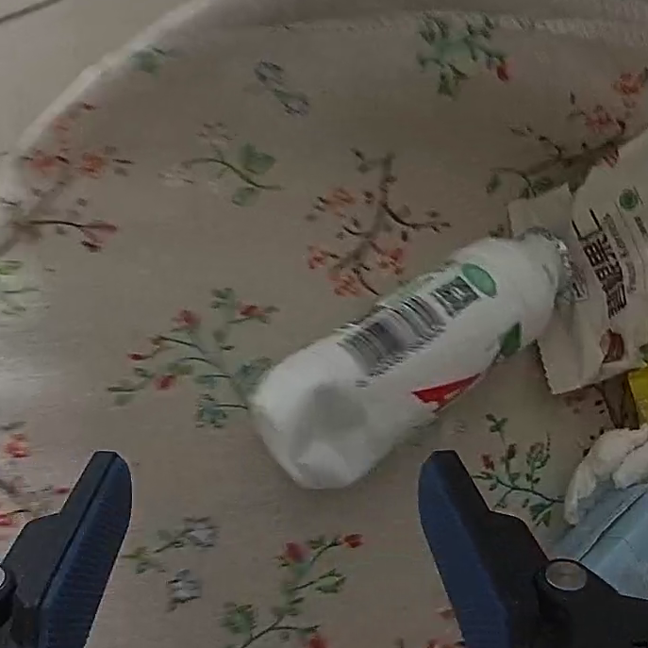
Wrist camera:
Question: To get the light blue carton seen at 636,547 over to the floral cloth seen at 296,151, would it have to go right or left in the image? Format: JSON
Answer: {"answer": "left"}

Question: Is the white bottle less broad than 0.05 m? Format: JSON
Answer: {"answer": true}

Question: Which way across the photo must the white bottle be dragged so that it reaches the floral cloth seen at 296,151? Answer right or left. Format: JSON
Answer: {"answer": "left"}

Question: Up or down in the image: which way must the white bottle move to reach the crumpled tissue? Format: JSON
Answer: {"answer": "down"}

